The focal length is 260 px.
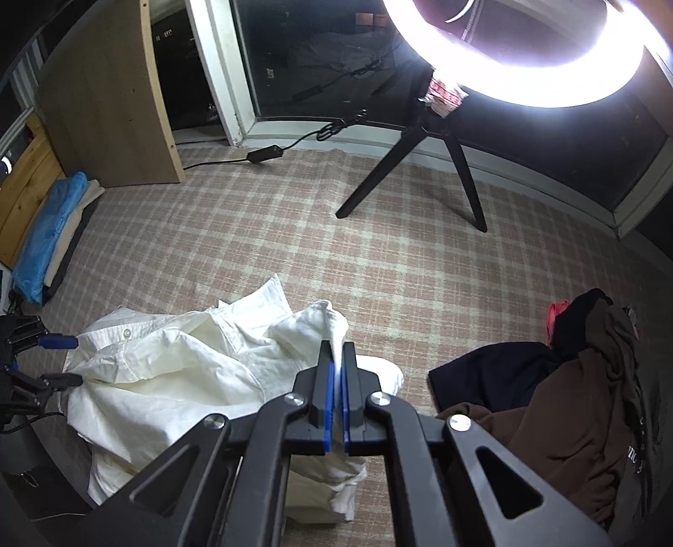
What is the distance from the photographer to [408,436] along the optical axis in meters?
0.061

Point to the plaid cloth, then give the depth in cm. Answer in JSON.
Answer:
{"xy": [294, 235], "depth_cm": 31.9}

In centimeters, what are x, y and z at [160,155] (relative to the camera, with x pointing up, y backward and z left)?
(21.3, -32.5, 29.8)

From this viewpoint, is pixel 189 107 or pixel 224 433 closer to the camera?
pixel 224 433

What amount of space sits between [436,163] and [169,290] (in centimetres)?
44.5

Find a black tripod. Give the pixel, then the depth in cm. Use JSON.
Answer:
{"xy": [397, 152], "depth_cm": 25.5}

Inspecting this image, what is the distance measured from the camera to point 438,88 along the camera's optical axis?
17.9cm

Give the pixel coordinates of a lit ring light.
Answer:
(534, 80)

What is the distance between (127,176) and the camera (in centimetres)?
37.1

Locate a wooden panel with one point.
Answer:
(105, 110)

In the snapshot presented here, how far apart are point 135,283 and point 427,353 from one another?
1.313 feet

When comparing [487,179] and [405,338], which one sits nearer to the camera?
[405,338]

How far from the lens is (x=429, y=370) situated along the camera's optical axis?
0.239 metres

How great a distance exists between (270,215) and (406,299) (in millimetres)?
207

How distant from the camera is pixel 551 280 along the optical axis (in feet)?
0.924

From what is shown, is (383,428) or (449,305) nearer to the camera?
(383,428)

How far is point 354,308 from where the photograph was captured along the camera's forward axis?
27.6cm

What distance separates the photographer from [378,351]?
25.6cm

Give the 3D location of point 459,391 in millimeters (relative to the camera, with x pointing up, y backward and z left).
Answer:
(-109, -220, -121)

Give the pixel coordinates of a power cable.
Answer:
[261,153]

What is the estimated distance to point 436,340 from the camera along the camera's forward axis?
0.845 ft

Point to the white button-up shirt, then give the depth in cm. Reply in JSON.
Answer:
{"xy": [176, 370], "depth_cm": 16.3}

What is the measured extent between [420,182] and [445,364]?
0.259 meters
